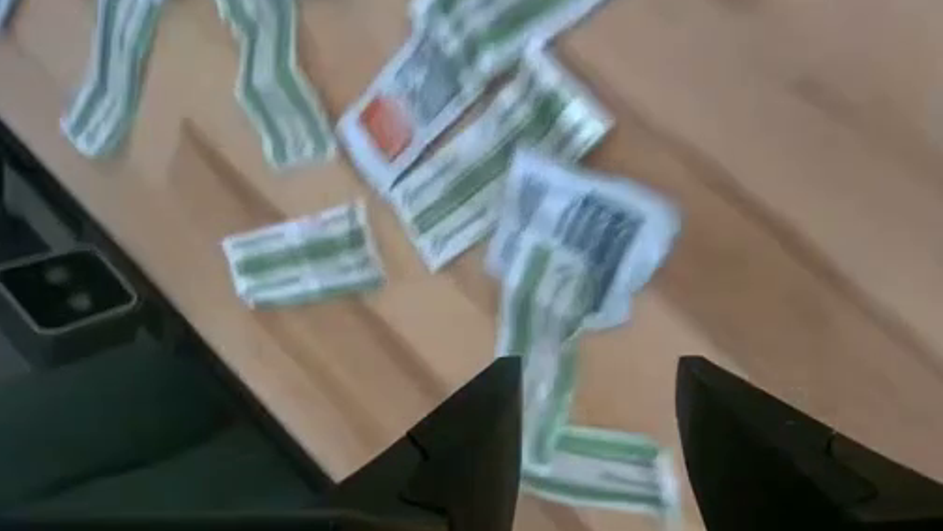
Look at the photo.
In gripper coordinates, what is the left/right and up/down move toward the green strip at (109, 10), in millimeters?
left by 202, up by 71
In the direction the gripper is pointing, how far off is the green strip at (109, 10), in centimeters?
18.7
